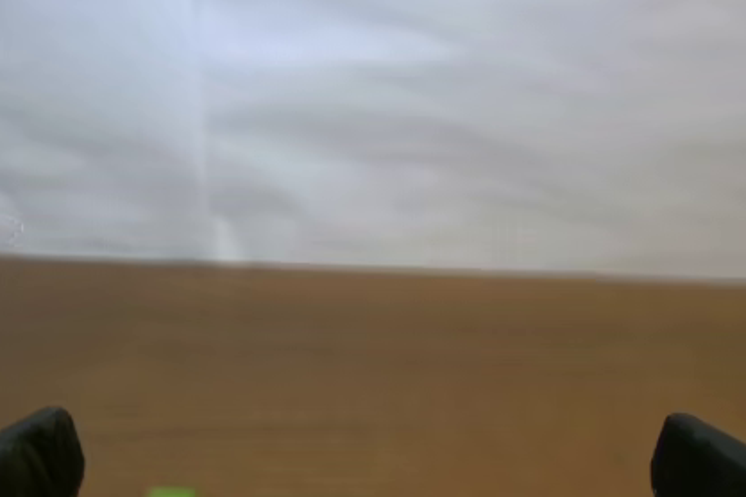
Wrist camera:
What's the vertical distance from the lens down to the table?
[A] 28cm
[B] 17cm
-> A
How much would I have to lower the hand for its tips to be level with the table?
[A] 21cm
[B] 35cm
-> A
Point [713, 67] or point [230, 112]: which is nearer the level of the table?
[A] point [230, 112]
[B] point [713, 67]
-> A
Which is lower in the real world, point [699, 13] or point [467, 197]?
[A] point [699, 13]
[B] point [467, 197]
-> B
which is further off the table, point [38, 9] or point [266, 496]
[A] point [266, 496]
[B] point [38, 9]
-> B
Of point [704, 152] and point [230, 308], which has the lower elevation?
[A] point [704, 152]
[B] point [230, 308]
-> B
